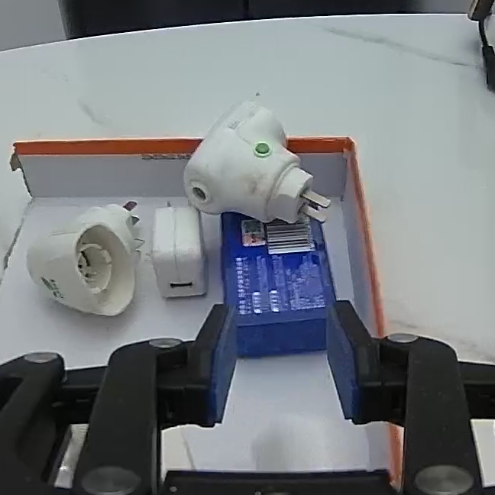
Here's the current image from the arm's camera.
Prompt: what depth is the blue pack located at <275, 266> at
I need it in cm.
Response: 30.1 cm.

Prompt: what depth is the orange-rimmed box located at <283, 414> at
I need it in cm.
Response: 27.1 cm.

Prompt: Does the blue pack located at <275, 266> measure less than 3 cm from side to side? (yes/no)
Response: No.

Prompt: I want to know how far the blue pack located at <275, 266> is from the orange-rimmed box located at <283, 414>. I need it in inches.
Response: 3.1 in.

